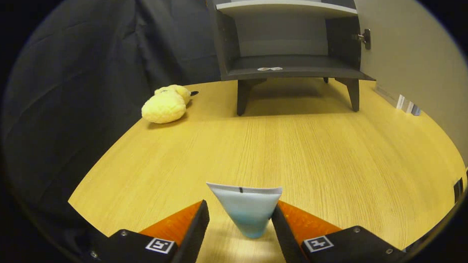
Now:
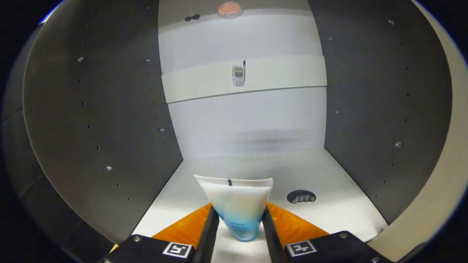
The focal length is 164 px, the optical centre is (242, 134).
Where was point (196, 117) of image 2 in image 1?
hidden
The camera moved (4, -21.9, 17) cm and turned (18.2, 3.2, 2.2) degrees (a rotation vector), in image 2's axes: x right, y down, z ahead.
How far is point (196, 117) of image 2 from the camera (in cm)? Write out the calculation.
Match in image 1: hidden, so can't triangulate
Estimated depth: about 35.6 cm
